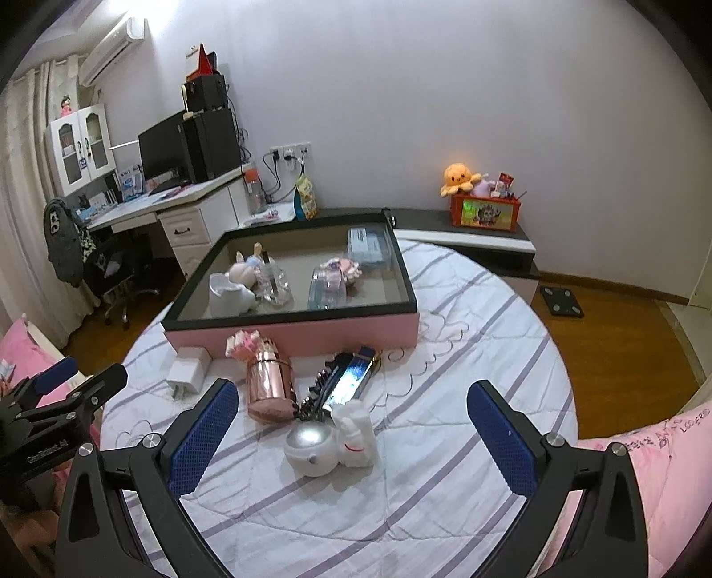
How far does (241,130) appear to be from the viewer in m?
1.259

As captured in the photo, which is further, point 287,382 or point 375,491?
point 287,382

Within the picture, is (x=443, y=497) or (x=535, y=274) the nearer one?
(x=443, y=497)

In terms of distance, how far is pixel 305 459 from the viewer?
164 millimetres

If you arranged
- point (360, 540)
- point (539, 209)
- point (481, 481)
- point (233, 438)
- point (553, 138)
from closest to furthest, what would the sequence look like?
point (360, 540) → point (481, 481) → point (233, 438) → point (553, 138) → point (539, 209)

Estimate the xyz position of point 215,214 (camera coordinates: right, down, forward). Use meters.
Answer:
(-0.650, -0.433, 1.156)

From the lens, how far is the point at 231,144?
1201mm

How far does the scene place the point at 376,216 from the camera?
0.427 metres

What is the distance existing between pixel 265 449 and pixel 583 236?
1879 millimetres

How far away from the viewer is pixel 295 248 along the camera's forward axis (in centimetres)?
45.2

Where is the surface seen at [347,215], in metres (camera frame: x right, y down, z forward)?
(-0.005, -0.144, 0.427)

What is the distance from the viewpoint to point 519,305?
1.018ft

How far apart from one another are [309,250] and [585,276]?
1.882 m

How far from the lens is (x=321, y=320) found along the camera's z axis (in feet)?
0.835

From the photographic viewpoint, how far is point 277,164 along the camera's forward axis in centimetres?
136.6

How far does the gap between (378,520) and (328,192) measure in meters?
1.516

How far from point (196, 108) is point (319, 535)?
1.578 m
